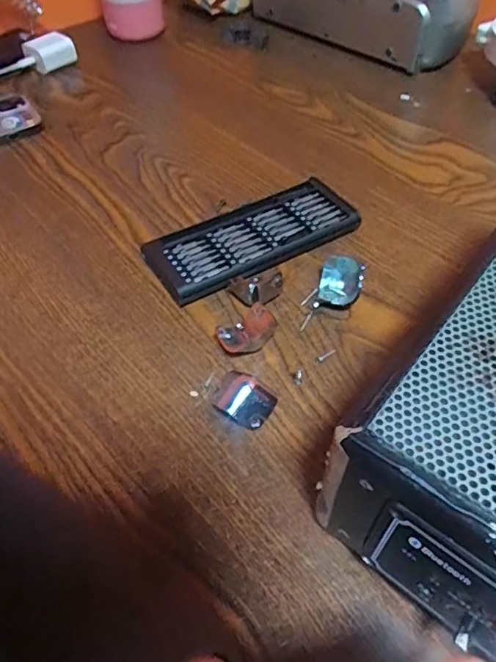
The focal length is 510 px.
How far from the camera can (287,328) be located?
1.094ft

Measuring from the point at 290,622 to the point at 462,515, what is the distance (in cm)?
10.8

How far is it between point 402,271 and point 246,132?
7.73 inches

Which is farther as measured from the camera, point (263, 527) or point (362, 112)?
point (362, 112)

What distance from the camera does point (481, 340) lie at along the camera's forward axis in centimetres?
20.8

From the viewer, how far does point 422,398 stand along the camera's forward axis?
192 millimetres

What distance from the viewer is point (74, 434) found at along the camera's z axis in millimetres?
293

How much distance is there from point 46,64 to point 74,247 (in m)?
0.260

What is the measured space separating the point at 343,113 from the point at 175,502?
0.387 m

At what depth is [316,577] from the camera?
24.2 centimetres

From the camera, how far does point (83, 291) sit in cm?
35.9

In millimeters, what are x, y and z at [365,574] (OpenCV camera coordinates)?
(56, 115, 243)

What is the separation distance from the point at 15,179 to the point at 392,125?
34.8cm

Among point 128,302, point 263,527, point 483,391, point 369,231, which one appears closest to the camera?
point 483,391

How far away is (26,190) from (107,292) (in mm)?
185

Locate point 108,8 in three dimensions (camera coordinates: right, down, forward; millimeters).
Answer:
(-140, -322, 513)

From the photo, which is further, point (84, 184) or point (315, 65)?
point (315, 65)

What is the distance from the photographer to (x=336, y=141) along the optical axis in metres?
0.452

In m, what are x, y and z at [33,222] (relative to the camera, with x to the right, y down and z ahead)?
(-0.195, -0.098, 0.466)

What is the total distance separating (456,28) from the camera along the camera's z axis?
0.505 m

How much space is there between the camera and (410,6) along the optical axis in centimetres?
49.3

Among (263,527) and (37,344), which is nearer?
(263,527)

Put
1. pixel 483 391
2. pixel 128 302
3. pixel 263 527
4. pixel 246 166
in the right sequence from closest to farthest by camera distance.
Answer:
pixel 483 391, pixel 263 527, pixel 128 302, pixel 246 166
